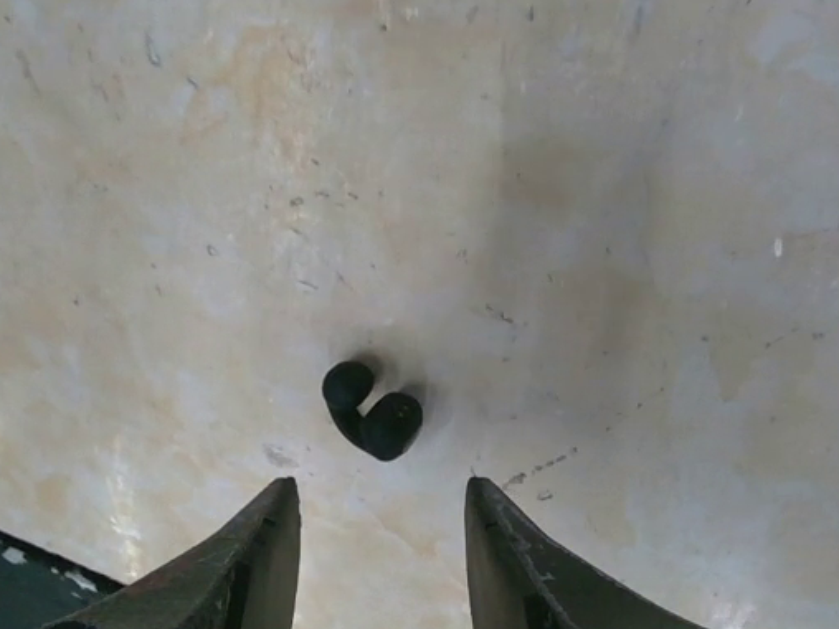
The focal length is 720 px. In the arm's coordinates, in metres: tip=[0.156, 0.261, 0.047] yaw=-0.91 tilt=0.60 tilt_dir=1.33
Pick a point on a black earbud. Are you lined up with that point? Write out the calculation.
Black earbud: at (383, 431)
Spot straight below the gripper: (438, 423)
Gap right in the picture: about -0.009 m
Gap up in the picture: about 0.001 m
Picture right, in the arm's axes = (cos(yaw), sin(yaw)) = (cos(-0.91), sin(-0.91)) = (0.614, -0.790)
Picture up, in the arm's axes = (-sin(yaw), cos(yaw)) = (0.790, 0.614)
Move = gap right * picture right + gap up * picture up = -0.009 * (0.614, -0.790) + 0.001 * (0.790, 0.614) = (-0.005, 0.008) m
New position = tip + move = (0.156, 0.261) + (-0.005, 0.008) = (0.151, 0.269) m
Length of the move = sqrt((-0.005)^2 + 0.008^2) = 0.009 m
Lined up (within 0.02 m)? 0.009 < 0.02, so yes
